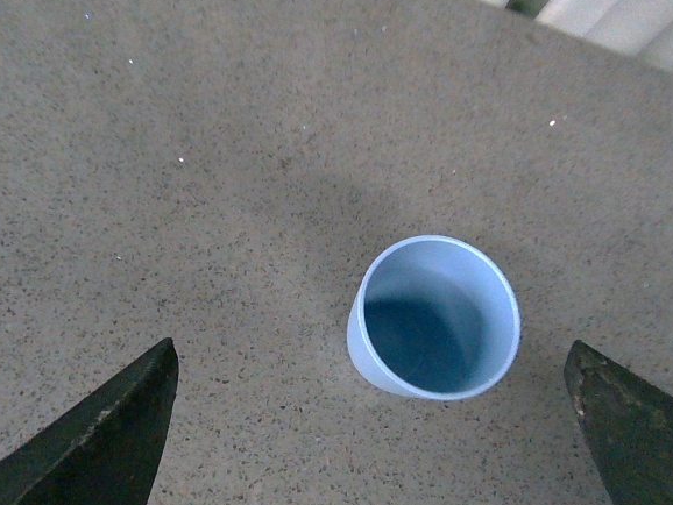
Of the two, the surface at (545, 157) and the surface at (206, 447), the one nearest the camera is the surface at (206, 447).
Seen from the camera, the surface at (32, 11) lies at a depth of 379mm.
Subtracting the depth of the surface at (106, 488) from that of the surface at (411, 84) gives 330mm.
From where the picture was taken, the surface at (289, 106) is about 376mm away.
Taking depth into account, the surface at (32, 11) and the surface at (289, 106) are 230mm apart.
The surface at (606, 111) sits 420mm from the camera.
The distance from the surface at (106, 488) to the surface at (411, 84) is 390mm.
